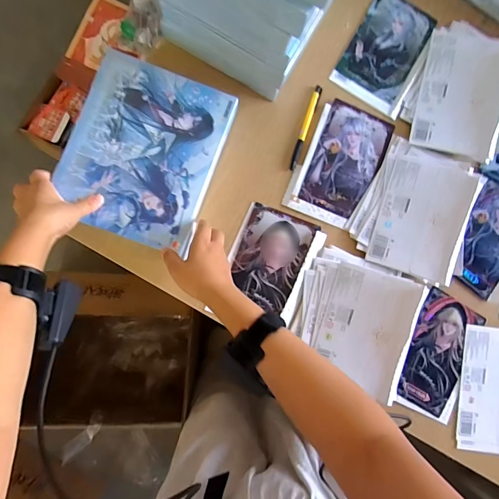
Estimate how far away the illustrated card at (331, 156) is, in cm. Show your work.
Edges: (363, 110), (315, 219)
Real size across the line of sight ≈ 18.5 cm
Size in the image = √((363 - 315)² + (219 - 110)²) = 119 px
Focal length ≈ 350 px
Distance from the camera = focal length × real size / size in the image = 350 × 18.5 / 119 = 54.4 cm
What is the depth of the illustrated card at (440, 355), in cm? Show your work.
Edges: (457, 300), (416, 411)
Real size across the line of sight ≈ 18.2 cm
Size in the image = √((457 - 416)² + (411 - 300)²) = 118 px
Distance from the camera = focal length × real size / size in the image = 350 × 18.2 / 118 = 54.0 cm
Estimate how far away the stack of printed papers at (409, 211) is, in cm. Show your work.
Edges: (442, 155), (397, 271)
Real size across the line of sight ≈ 18.8 cm
Size in the image = √((442 - 397)² + (271 - 155)²) = 124 px
Distance from the camera = focal length × real size / size in the image = 350 × 18.8 / 124 = 53.1 cm
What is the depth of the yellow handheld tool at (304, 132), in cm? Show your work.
Edges: (319, 85), (290, 169)
Real size across the line of sight ≈ 13.9 cm
Size in the image = √((319 - 290)² + (169 - 85)²) = 89 px
Distance from the camera = focal length × real size / size in the image = 350 × 13.9 / 89 = 54.7 cm
